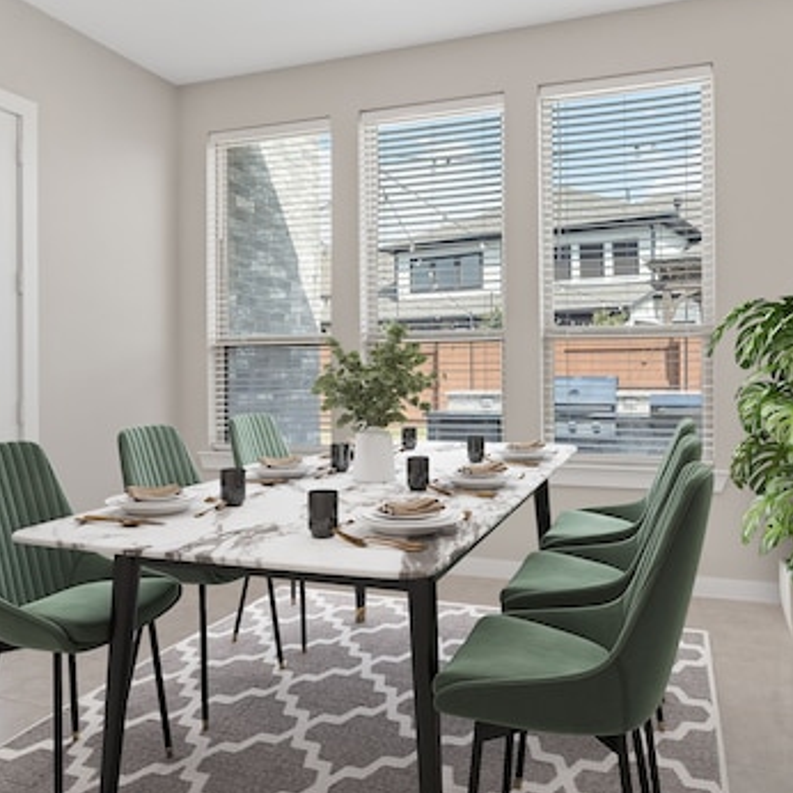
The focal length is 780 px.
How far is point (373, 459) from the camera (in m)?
2.55
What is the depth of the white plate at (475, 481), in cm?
237.5
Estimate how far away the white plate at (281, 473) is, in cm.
264.3
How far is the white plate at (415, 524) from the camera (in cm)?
178.0
